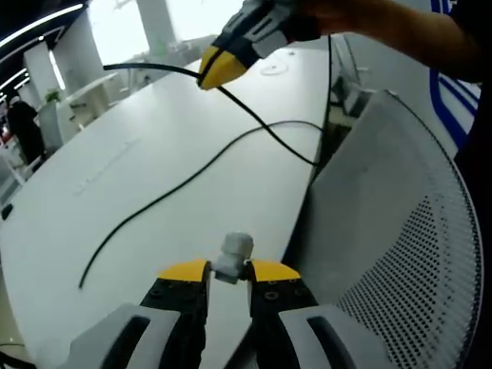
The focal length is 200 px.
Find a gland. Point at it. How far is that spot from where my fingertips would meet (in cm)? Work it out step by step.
Where the fingertips would meet: at (233, 264), depth ≈ 11.6 cm
Gland: at (233, 255), depth ≈ 10.3 cm
Ahead = object depth - fingertip depth = 10.3 - 11.6 = -1.3 cm
Right of the fingertips ≈ 0.0 cm
Down from the fingertips ≈ -1.2 cm
Straight-line distance = √(ahead² + right² + down²) = √((-1.3)² + 0.0² + (-1.2)²) = 1.8 cm
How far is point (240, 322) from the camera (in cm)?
21.6
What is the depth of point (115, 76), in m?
2.597
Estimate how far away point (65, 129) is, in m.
2.123
